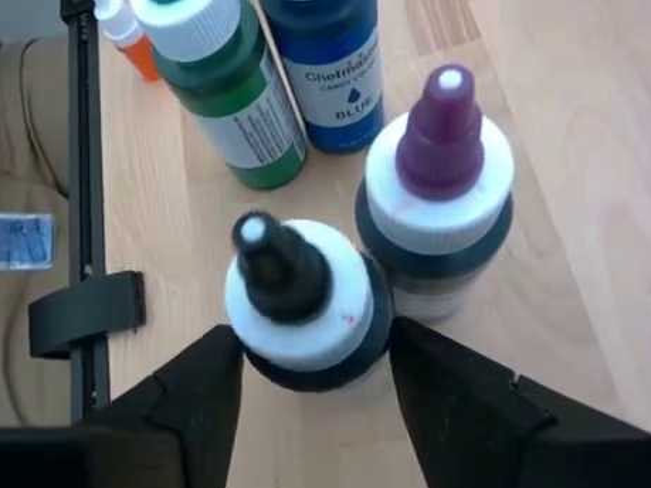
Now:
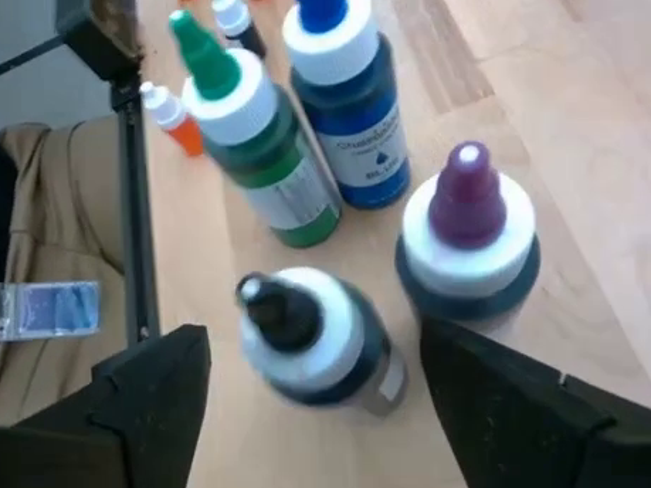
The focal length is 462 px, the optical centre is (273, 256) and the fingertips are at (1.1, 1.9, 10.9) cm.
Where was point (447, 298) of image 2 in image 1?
[408, 253]
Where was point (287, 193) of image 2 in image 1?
[247, 127]
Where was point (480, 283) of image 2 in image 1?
[445, 238]
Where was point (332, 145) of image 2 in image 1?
[300, 75]
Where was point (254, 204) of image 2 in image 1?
[210, 137]
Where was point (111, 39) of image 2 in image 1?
out of view
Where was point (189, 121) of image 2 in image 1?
[146, 40]
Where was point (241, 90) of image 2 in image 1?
out of view
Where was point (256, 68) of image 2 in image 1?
out of view
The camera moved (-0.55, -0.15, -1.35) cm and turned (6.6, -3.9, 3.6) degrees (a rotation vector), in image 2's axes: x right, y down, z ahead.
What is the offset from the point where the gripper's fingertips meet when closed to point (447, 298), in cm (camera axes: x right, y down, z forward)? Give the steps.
Match in image 1: (408, 253)
Lens distortion: small
With the camera's turn undone = (408, 253) rotated by (-6.6, 3.9, -3.6) degrees = (445, 297)
Disparity in x = 445 - 447 = -2 px, too small to triangulate
Depth ≈ 10.9 cm
Right of the camera = (x - centre x) × depth / focal length = (447 - 273) × 10.9 / 462 = 4.1 cm
Down from the camera = (y - centre y) × depth / focal length = (298 - 256) × 10.9 / 462 = 1.0 cm
Offset = (right, down, depth) - fingertips = (4.1, 1.0, 10.9) - (1.1, 1.9, 10.9) = (3.0, -0.9, 0.0) cm
Would the fingertips close on that exact spot? maybe
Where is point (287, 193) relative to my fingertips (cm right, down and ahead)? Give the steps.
Match in image 1: (247, 127)
Lens distortion: small
With the camera's turn undone = (247, 127) rotated by (-6.6, 3.9, -3.6) degrees = (273, 184)
Disparity in x = 273 - 287 = -14 px
Pixels from centre = 273 - 273 = 0 px
Depth = (focal length × move right - pixels from centre × move ahead) / disparity = (462 × (-0.55) - 0 × (-1.35)) / (-14) = (-254.1 - 0) / (-14) = -254.1 / (-14) = 18.1 cm
Right of the camera = (x - centre x) × depth / focal length = (287 - 273) × 18.1 / 462 = 0.5 cm
Down from the camera = (y - centre y) × depth / focal length = (193 - 256) × 18.1 / 462 = -2.5 cm
Offset = (right, down, depth) - fingertips = (0.5, -2.5, 18.1) - (1.1, 1.9, 10.9) = (-0.6, -4.4, 7.2) cm
Would the fingertips close on that exact spot? no
